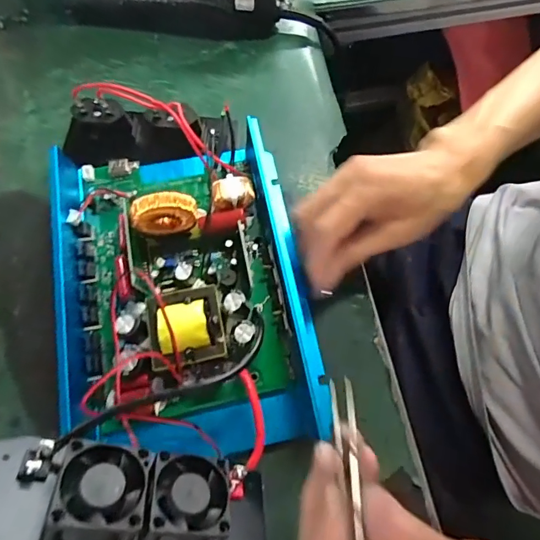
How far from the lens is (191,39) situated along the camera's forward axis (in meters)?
0.375

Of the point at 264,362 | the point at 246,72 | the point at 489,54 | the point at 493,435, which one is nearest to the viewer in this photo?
the point at 264,362

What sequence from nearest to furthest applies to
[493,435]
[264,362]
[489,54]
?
[264,362] < [493,435] < [489,54]

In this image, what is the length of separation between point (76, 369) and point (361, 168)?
0.220 metres

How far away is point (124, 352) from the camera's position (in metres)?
0.264

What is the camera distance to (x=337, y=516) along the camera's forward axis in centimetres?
17.3

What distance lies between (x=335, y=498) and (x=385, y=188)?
0.555ft

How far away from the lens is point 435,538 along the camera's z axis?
0.183 meters

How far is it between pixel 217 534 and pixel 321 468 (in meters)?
0.066

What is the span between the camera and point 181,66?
36.9cm

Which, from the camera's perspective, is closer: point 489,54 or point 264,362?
point 264,362

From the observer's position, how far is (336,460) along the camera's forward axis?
19.2 cm

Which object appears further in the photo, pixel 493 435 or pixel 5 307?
pixel 493 435

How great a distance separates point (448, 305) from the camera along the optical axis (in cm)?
46.0

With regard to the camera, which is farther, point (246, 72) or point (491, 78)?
point (491, 78)

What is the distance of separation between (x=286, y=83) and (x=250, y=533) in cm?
33.3

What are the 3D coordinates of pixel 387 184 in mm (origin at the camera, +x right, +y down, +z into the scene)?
(74, -55, 257)

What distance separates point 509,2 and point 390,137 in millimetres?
662

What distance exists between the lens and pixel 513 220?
1.398 feet

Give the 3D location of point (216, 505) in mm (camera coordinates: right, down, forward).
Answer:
(-27, 118, 229)

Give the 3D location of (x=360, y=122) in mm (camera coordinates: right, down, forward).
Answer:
(239, -388, 1056)

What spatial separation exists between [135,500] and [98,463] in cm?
2.5

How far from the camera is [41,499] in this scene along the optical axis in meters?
0.213
